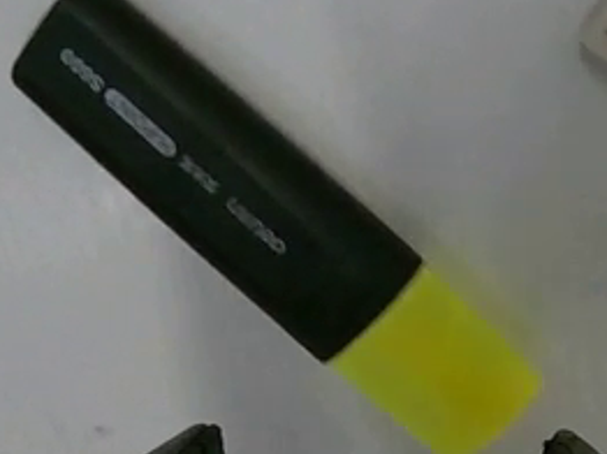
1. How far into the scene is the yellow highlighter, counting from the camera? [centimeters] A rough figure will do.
15 cm
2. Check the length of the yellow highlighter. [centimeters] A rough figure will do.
10 cm
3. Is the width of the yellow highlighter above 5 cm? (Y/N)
N
